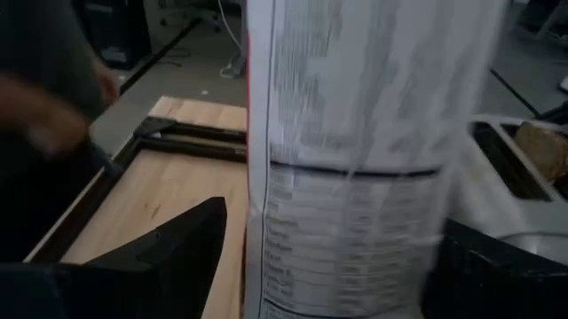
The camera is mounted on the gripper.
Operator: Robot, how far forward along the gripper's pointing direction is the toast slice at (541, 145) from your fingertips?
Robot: 23 centimeters
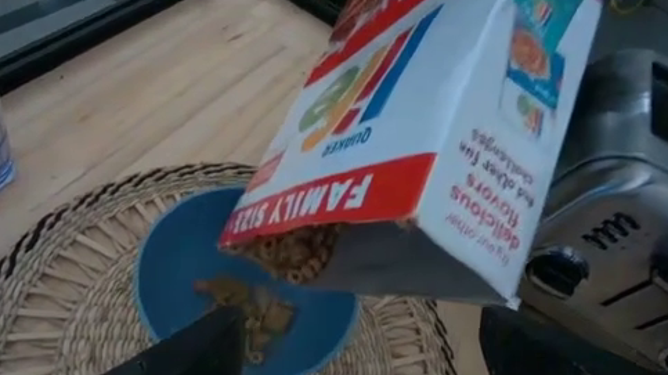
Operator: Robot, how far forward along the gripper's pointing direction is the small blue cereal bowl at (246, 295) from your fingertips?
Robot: 22 centimeters
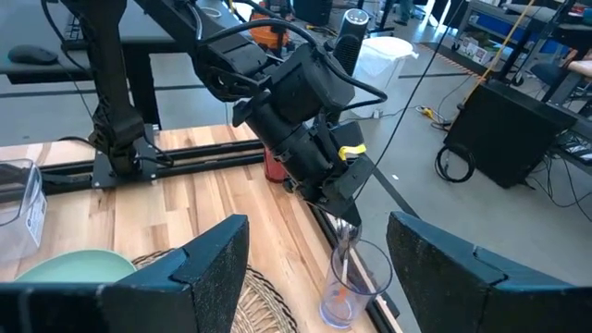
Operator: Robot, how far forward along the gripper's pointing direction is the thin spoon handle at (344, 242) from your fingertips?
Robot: 28 centimeters
